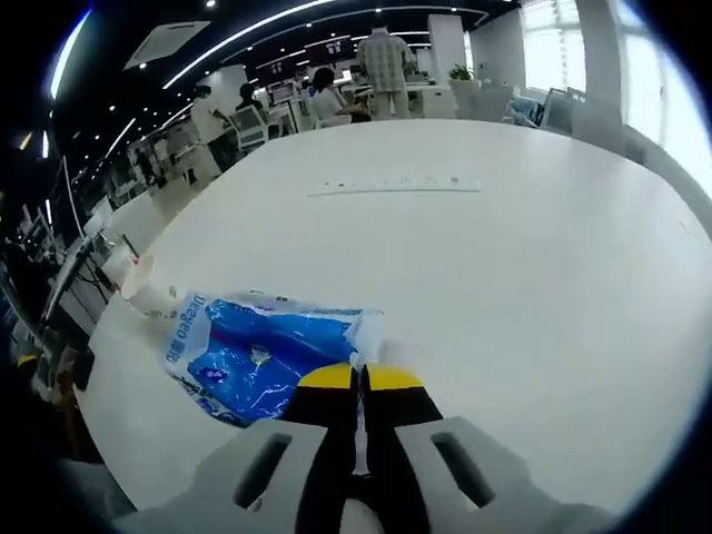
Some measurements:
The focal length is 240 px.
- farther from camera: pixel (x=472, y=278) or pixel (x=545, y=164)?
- Pixel (x=545, y=164).
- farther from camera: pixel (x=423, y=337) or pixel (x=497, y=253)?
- Pixel (x=497, y=253).
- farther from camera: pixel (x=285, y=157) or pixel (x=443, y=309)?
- Pixel (x=285, y=157).
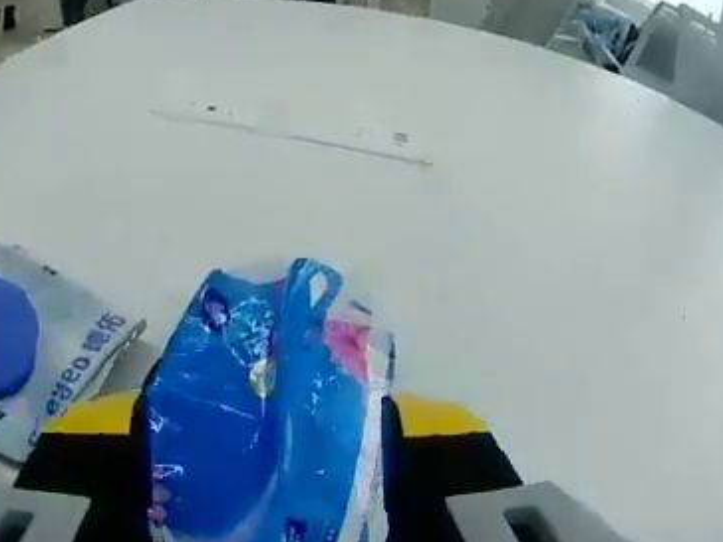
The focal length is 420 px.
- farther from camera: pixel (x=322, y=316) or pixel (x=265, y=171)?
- Pixel (x=265, y=171).
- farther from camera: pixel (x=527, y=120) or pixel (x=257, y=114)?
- Pixel (x=527, y=120).
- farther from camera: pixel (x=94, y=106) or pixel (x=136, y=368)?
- Pixel (x=94, y=106).
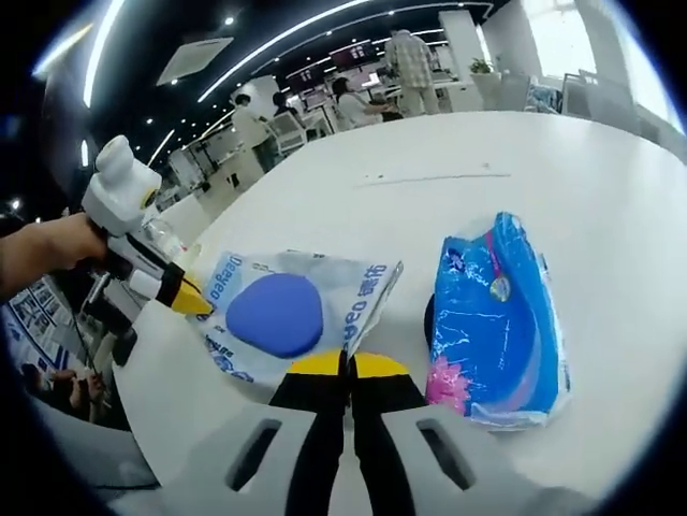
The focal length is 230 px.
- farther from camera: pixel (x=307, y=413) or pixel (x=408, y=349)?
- Pixel (x=408, y=349).
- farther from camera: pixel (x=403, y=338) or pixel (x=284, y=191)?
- Pixel (x=284, y=191).
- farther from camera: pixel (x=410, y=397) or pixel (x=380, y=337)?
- Pixel (x=380, y=337).
